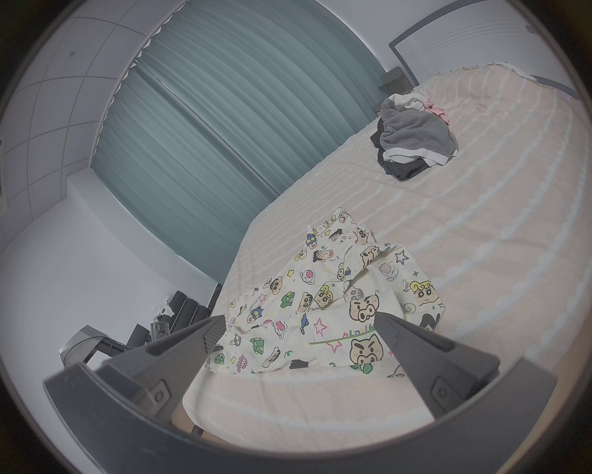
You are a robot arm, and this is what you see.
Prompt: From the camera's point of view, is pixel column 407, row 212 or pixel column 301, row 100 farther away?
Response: The more distant is pixel column 301, row 100.

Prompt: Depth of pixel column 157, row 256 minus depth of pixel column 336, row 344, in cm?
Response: Approximately 151.7 centimetres.

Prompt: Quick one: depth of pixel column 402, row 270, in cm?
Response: Roughly 23.1 centimetres from the viewpoint.

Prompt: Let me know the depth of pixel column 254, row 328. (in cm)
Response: The camera is 37.3 centimetres from pixel column 254, row 328.

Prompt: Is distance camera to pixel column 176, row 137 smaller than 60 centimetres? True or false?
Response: False.

